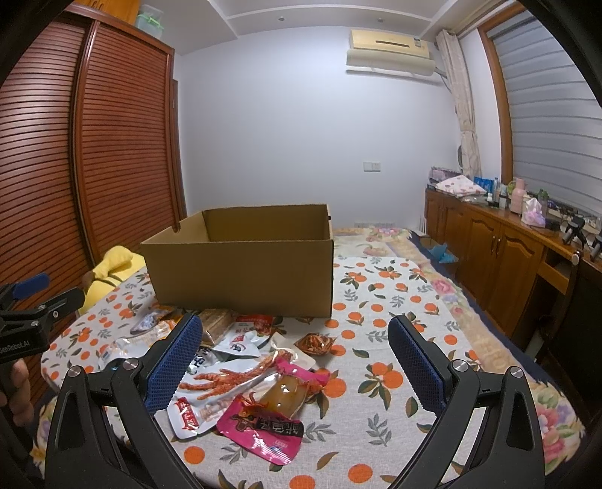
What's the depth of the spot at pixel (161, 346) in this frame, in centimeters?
Around 7.5 cm.

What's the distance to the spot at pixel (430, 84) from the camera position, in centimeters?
That's 162.6 cm.

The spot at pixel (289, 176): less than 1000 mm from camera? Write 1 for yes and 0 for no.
0

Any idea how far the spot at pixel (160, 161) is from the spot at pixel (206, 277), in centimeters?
Around 118.6 cm, point to point.

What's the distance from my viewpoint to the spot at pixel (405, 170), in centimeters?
Depth: 202.1 cm.

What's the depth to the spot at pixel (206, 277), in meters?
The camera is 0.326 m from the spot at pixel (206, 277).

